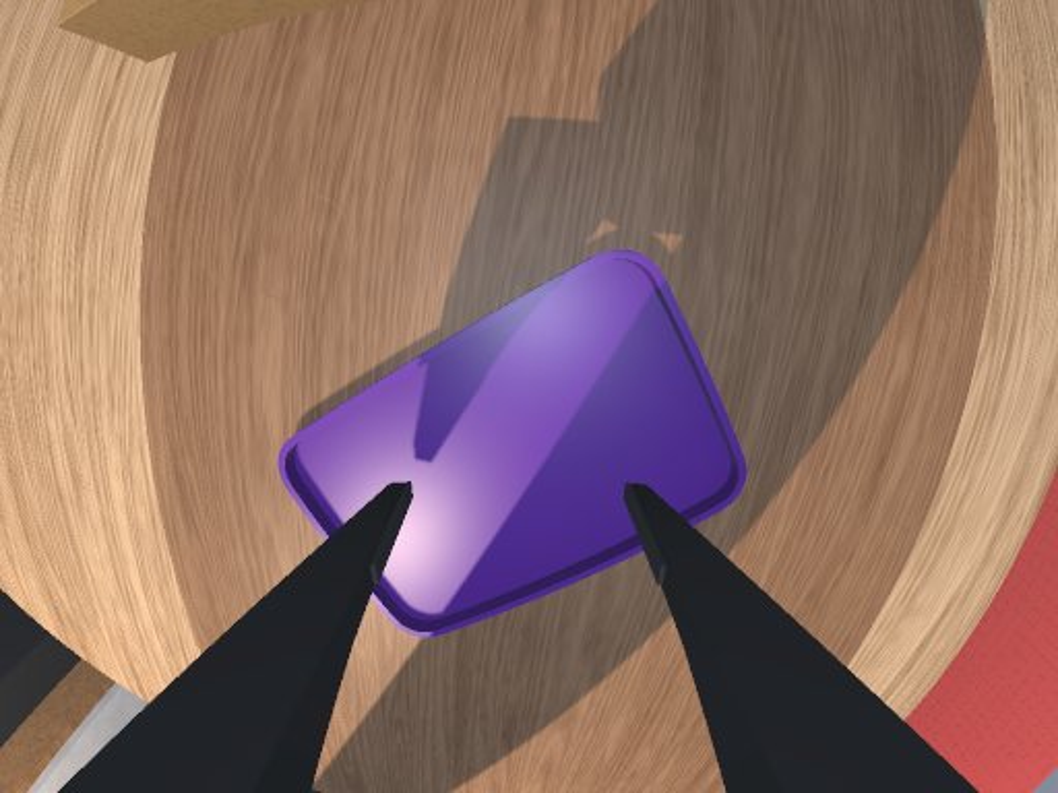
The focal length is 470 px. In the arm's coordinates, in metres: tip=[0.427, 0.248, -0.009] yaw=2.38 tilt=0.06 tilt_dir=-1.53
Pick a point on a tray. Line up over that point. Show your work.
Tray: at (525, 445)
Spot straight below the gripper: (519, 478)
Error right in the picture: about 0.002 m
Error up in the picture: about 0.012 m
Picture right, in the arm's axes = (cos(yaw), sin(yaw)) = (cos(2.38), sin(2.38)) = (-0.724, 0.690)
Picture up, in the arm's axes = (-sin(yaw), cos(yaw)) = (-0.690, -0.724)
Move = error right * picture right + error up * picture up = 0.002 * (-0.724, 0.690) + 0.012 * (-0.690, -0.724) = (-0.010, -0.007) m
Target = tip + move = (0.427, 0.248) + (-0.010, -0.007) = (0.417, 0.241) m
Length of the move = sqrt((-0.010)^2 + (-0.007)^2) = 0.012 m
Lined up already (within 0.02 m)? 0.012 < 0.02, so yes
